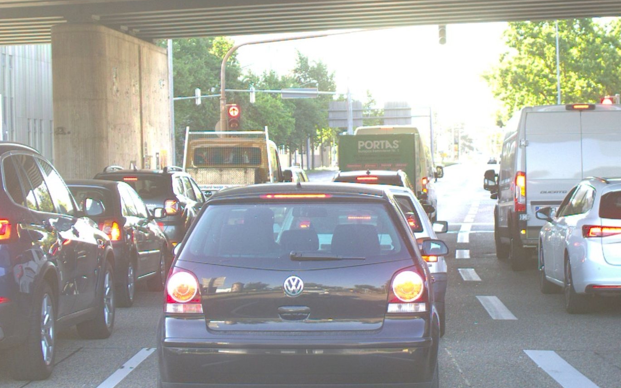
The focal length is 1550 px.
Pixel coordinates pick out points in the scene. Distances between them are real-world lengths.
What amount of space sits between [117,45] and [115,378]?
23.9m

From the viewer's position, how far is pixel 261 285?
8.51 metres

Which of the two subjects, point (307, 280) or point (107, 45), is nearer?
point (307, 280)

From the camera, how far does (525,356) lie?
1306 centimetres

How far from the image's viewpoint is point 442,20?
39151mm

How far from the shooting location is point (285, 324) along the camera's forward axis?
27.8 ft

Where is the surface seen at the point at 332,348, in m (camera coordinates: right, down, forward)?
(0.12, 0.83, 8.42)

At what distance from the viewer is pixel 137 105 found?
36569mm

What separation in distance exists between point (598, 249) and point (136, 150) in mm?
21672

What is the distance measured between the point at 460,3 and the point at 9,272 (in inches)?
1007

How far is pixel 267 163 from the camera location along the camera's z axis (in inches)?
1291

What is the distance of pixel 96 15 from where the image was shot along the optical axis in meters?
34.9

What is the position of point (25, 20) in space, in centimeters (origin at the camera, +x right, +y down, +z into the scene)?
(-664, -403, 3614)

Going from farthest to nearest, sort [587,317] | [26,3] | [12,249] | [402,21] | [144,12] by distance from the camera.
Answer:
1. [402,21]
2. [144,12]
3. [26,3]
4. [587,317]
5. [12,249]

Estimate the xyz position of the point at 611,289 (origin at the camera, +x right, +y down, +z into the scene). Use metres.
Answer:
(3.07, 0.97, 15.91)

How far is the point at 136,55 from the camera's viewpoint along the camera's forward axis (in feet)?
120

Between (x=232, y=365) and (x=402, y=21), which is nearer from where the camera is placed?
(x=232, y=365)

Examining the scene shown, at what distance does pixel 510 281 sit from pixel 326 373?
13.9 m

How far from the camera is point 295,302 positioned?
8457mm

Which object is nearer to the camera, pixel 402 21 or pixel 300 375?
pixel 300 375

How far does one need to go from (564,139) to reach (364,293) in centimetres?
1545

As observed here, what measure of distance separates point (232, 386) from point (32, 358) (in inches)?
118

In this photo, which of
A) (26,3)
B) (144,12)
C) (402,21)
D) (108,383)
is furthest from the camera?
(402,21)
